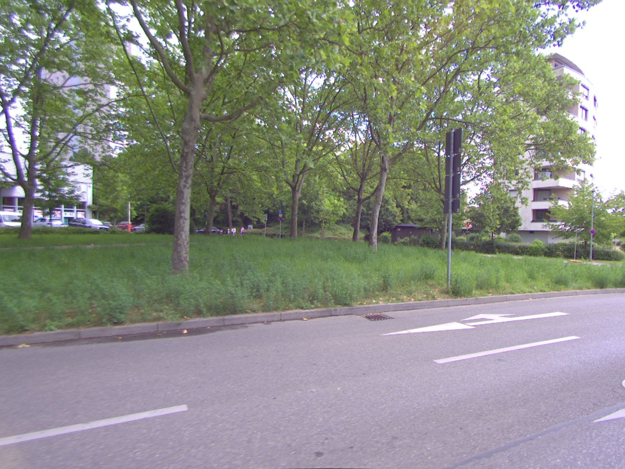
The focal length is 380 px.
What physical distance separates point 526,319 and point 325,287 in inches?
152

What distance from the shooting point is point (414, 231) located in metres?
47.9

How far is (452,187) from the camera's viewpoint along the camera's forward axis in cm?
958

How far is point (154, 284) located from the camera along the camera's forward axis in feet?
23.6

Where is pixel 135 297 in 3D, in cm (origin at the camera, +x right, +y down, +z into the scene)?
(-308, 105, 686)

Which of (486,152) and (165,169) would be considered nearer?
(486,152)

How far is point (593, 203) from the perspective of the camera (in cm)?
3280

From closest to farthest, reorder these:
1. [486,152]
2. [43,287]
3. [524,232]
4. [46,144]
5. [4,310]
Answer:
[4,310] < [43,287] < [486,152] < [46,144] < [524,232]

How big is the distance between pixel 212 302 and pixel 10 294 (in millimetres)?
2932

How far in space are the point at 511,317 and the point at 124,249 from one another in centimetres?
1161

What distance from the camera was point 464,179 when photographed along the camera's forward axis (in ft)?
74.9

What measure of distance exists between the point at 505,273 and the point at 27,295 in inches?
451

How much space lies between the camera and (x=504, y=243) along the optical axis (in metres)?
37.6

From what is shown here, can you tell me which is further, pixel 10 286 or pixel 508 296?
pixel 508 296

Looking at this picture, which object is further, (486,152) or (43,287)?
(486,152)

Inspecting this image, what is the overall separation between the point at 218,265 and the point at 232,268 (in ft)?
1.45

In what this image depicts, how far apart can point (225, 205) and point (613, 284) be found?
50458 millimetres

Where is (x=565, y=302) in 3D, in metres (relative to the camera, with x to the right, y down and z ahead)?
(5.98, 1.55, 8.80)

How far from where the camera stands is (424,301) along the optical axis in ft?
27.2

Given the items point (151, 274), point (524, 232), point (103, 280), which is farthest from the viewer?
point (524, 232)

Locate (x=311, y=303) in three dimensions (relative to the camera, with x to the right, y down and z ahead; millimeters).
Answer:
(-3, 1274, 7458)

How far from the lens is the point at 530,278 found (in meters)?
10.8

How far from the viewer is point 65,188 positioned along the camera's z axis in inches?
1270
